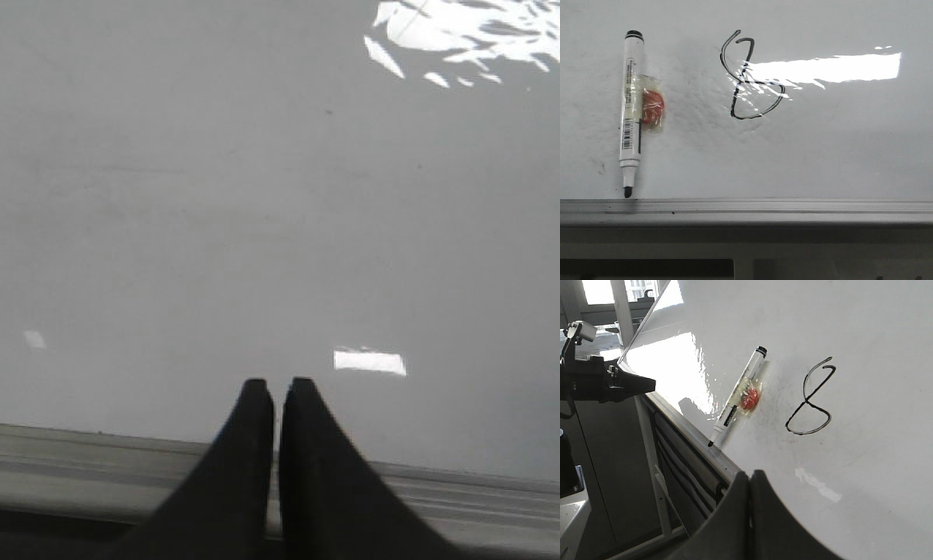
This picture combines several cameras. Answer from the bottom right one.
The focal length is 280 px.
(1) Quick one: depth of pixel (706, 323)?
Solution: about 55.7 cm
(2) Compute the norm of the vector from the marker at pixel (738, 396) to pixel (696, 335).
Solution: about 26.8 cm
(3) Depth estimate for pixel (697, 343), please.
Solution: about 55.1 cm
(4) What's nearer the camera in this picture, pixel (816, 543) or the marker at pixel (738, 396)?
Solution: pixel (816, 543)
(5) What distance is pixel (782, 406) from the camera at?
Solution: about 32.3 cm
